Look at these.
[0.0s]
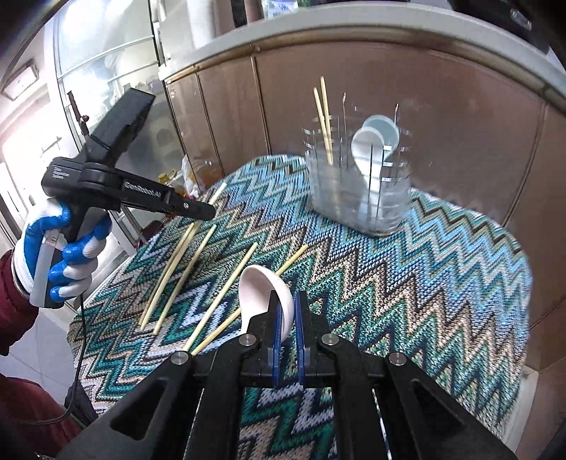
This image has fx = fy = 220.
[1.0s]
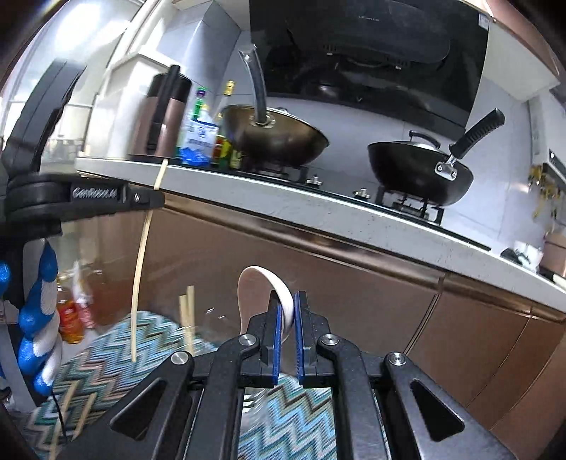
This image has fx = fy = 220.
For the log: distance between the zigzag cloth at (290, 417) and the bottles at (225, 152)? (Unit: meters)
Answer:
0.825
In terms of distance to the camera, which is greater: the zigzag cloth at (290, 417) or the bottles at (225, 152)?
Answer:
bottles
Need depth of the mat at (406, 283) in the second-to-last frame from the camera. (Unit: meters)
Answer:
0.224
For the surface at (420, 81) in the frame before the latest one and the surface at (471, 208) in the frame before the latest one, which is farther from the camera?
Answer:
surface at (471, 208) in the frame before the latest one
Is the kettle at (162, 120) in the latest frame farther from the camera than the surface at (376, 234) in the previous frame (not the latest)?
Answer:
Yes.
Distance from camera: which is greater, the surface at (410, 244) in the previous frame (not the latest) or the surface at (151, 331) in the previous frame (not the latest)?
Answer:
surface at (410, 244) in the previous frame (not the latest)
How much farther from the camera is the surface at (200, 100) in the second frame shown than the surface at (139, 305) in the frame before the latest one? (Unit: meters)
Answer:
0.322
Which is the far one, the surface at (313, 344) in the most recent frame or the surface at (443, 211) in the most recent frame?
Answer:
surface at (443, 211) in the most recent frame
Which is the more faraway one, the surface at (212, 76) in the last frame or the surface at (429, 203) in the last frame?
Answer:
surface at (212, 76) in the last frame
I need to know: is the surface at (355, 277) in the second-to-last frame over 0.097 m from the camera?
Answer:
Yes.
